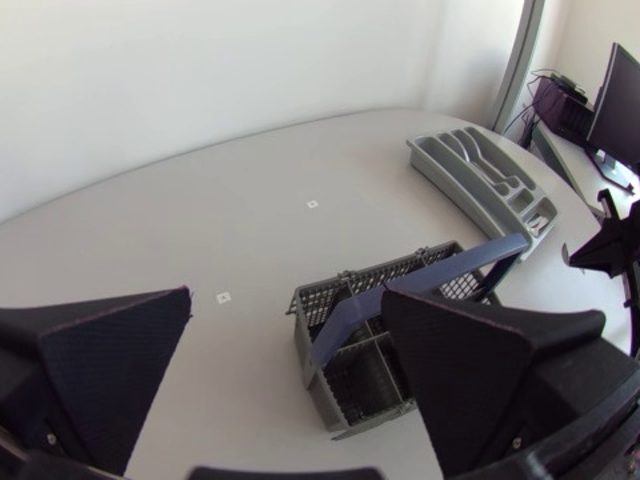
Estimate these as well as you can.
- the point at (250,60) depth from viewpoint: 54.5 centimetres.
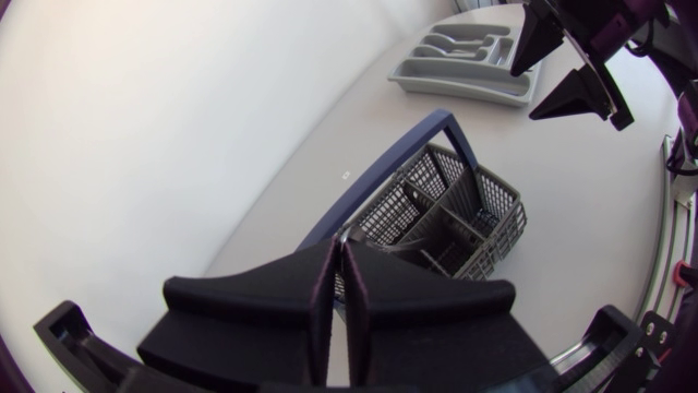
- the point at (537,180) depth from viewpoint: 28.5 centimetres.
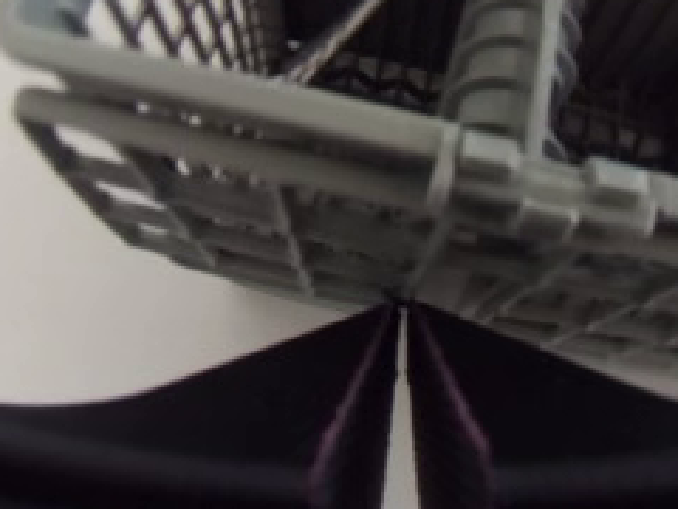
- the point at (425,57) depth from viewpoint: 17.8 centimetres.
